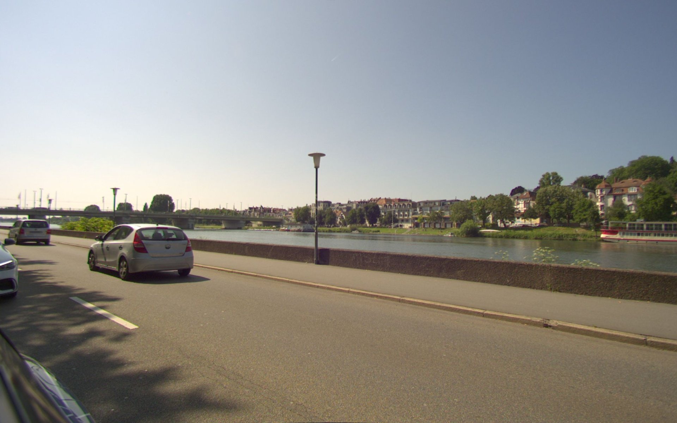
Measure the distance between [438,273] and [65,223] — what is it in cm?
4439

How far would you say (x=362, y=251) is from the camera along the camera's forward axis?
11791 mm

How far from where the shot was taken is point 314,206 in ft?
41.8

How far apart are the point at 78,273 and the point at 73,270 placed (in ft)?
2.23

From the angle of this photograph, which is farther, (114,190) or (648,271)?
(114,190)

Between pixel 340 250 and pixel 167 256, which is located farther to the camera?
pixel 340 250

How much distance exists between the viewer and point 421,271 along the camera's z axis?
10090 millimetres

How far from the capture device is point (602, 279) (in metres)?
7.36

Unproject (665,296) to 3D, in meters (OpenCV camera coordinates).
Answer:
(6.38, 1.61, 6.75)

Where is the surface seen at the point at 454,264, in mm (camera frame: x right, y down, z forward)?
(3264, 1427, 9464)

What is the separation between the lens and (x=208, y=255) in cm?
918

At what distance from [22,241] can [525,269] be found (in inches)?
1049

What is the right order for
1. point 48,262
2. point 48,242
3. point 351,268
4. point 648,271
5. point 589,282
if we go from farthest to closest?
point 48,242
point 48,262
point 351,268
point 589,282
point 648,271

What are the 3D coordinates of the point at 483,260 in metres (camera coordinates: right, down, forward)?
(3.83, 1.25, 8.99)

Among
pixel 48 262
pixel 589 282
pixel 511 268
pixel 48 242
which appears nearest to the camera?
pixel 589 282

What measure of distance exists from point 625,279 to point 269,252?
11.3 metres

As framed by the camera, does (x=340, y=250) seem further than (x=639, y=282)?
Yes

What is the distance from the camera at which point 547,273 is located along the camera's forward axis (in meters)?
8.07

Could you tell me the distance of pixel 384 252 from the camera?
11263 mm

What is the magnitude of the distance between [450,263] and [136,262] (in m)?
8.04

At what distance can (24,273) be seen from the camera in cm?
1031

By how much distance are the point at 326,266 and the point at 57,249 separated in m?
18.5

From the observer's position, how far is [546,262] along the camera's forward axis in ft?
30.4
